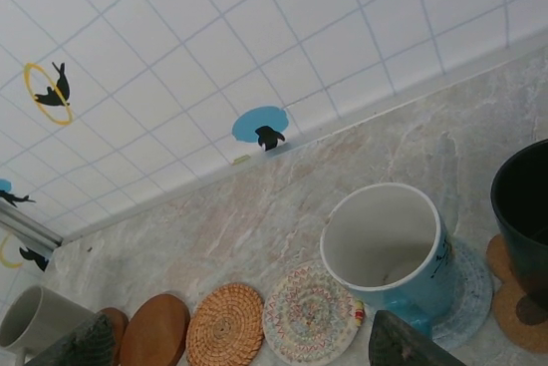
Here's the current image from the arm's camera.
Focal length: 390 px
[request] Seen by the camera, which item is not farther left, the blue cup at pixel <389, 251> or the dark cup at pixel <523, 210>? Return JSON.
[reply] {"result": "the dark cup"}
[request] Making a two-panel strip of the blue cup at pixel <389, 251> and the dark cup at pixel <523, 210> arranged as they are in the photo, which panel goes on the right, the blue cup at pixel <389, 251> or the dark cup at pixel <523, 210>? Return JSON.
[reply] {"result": "the dark cup"}
